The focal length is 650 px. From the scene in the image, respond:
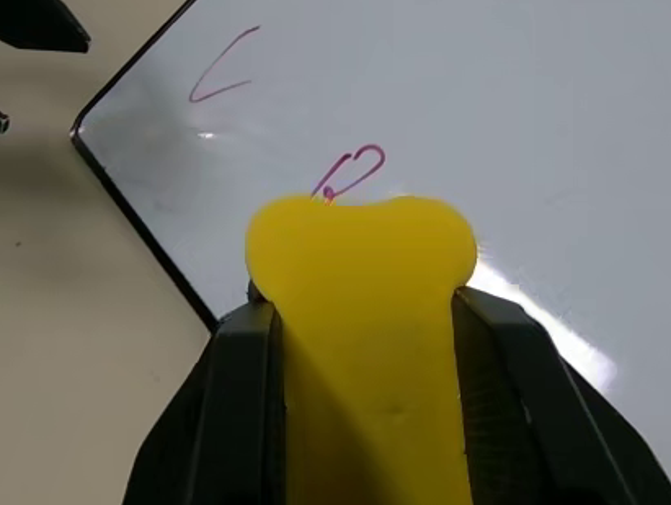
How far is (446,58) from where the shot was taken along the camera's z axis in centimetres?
21.9

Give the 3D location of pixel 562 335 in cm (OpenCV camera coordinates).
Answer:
(5.7, 2.1, 16.4)

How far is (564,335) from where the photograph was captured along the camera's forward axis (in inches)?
6.46

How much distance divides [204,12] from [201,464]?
25.9 cm

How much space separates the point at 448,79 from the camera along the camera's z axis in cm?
21.4

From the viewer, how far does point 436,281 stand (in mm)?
99

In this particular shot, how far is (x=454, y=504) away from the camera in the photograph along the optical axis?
8.7 centimetres

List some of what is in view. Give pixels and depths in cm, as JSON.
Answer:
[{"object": "yellow eraser", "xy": [368, 406], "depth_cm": 9.1}]

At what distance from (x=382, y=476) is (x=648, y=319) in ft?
0.325

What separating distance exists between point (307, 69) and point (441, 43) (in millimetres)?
51

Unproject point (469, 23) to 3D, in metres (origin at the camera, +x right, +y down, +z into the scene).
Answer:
(0.045, -0.078, 0.221)

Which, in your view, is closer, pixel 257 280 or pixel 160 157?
pixel 257 280

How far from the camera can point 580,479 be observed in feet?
0.204

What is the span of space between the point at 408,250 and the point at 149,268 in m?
0.158

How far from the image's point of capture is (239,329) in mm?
83

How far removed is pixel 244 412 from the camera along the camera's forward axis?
6.7 cm

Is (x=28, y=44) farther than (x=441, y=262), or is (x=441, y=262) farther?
(x=28, y=44)

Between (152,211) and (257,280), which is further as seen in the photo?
(152,211)
